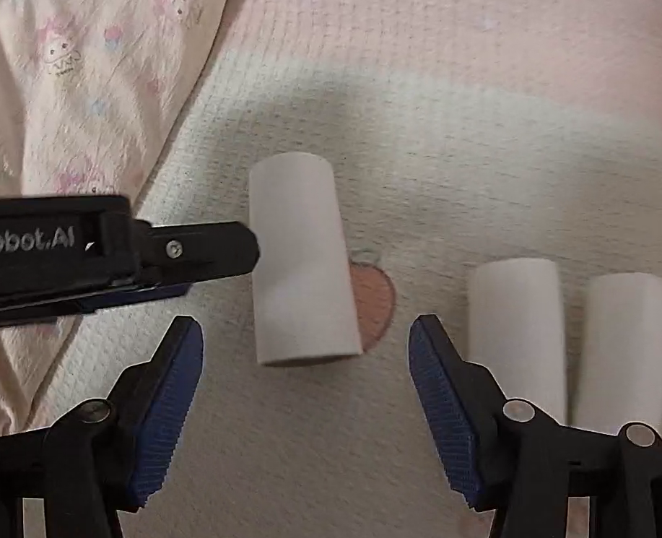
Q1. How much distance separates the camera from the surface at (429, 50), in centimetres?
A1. The surface at (429, 50) lies at roughly 21.3 cm from the camera.

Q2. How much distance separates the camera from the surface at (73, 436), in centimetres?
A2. The surface at (73, 436) lies at roughly 6.8 cm from the camera.

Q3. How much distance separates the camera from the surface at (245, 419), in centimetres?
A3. The surface at (245, 419) lies at roughly 19.6 cm from the camera.

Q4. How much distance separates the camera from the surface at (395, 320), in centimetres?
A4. The surface at (395, 320) lies at roughly 19.4 cm from the camera.

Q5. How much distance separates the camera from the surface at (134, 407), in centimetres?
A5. The surface at (134, 407) lies at roughly 8.0 cm from the camera.

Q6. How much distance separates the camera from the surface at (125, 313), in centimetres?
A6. The surface at (125, 313) lies at roughly 22.9 cm from the camera.

